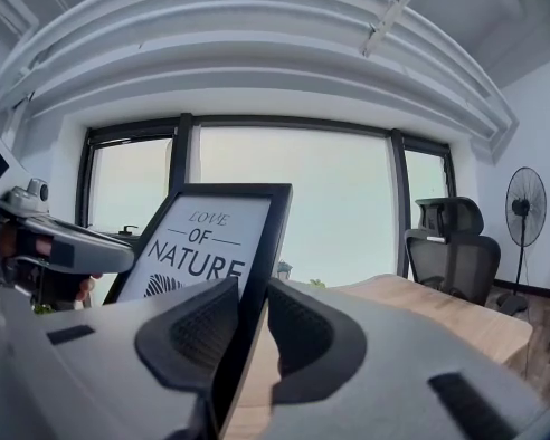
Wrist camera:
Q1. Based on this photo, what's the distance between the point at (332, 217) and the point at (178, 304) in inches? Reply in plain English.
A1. About 47.4in apart.

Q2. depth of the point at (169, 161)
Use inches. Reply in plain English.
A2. The depth is 37.8in.

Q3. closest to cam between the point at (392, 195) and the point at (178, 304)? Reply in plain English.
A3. The point at (178, 304).

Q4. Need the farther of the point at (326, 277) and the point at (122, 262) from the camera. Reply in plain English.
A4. The point at (326, 277) lies farther out.

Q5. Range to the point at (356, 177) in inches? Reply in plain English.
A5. 47.5in or so.

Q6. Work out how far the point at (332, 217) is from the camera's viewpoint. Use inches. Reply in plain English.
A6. I'd estimate 46.5in.

